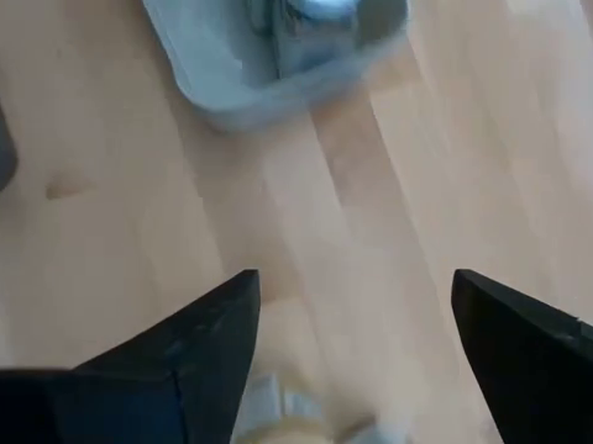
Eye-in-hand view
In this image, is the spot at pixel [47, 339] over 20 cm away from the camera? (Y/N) Y
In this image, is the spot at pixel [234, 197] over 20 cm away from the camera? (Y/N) Y
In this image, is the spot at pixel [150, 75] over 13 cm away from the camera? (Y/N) Y
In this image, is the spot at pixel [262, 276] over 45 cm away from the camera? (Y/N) N
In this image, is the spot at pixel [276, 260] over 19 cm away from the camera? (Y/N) Y
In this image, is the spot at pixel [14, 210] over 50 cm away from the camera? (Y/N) N
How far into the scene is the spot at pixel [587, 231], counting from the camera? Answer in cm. 31.1 cm
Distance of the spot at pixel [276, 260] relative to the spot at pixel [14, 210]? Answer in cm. 17.6 cm
